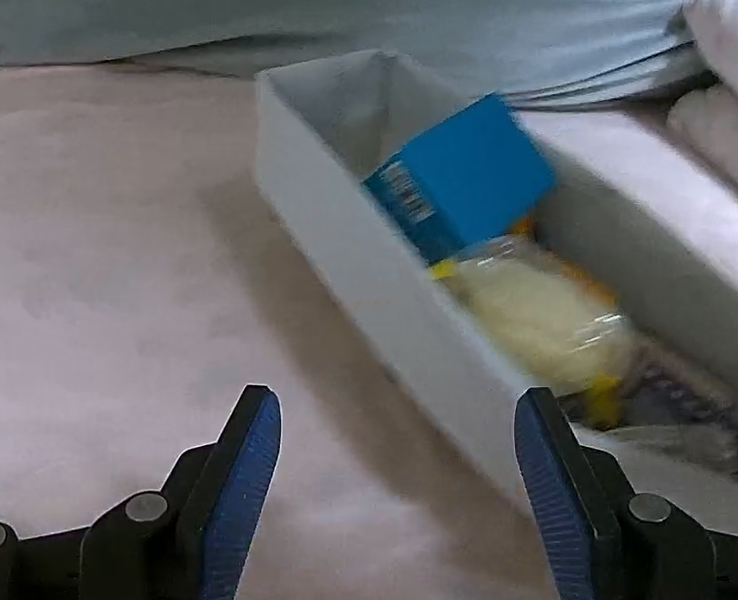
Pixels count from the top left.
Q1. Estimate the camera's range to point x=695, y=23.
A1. 21.6 inches

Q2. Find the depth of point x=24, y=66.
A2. 20.1 inches

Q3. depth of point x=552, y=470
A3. 3.4 inches

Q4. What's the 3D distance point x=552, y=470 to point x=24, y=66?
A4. 26.3 inches

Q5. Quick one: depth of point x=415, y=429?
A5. 10.6 inches

